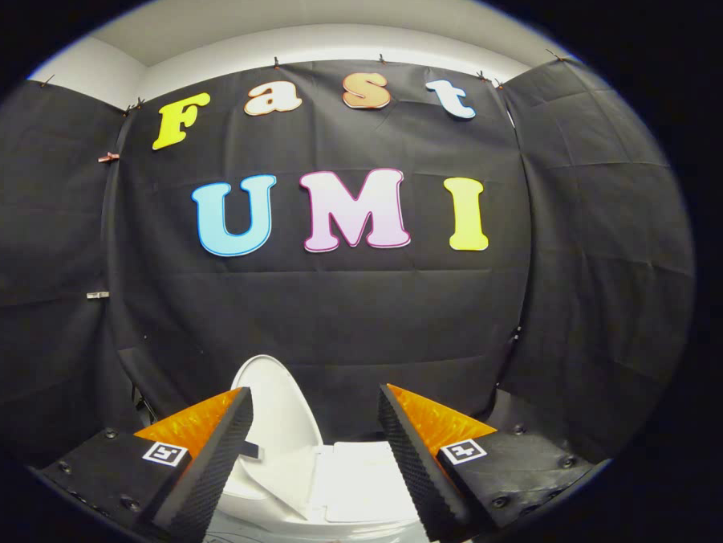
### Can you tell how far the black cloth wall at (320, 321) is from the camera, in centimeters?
91.1 centimeters

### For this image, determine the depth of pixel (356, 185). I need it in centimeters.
87.9 centimeters

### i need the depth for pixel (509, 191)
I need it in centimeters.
89.3 centimeters

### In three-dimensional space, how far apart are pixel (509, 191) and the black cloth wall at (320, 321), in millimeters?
973 millimeters

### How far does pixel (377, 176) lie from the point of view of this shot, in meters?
0.881 meters

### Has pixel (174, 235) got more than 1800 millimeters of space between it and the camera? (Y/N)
N

